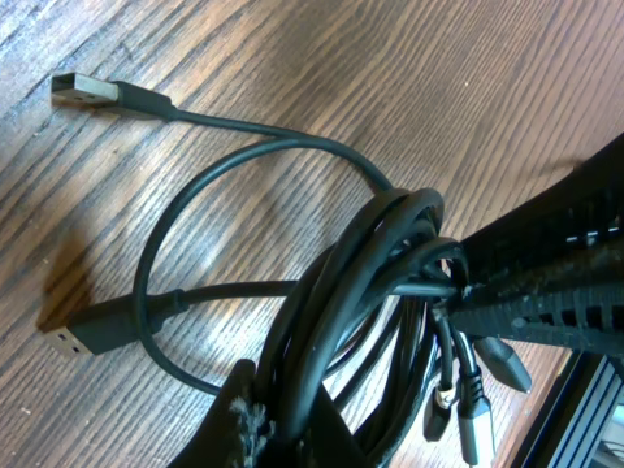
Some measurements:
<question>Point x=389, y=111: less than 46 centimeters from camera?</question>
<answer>yes</answer>
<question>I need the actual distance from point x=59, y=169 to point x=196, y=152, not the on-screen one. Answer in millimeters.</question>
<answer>44 millimeters</answer>
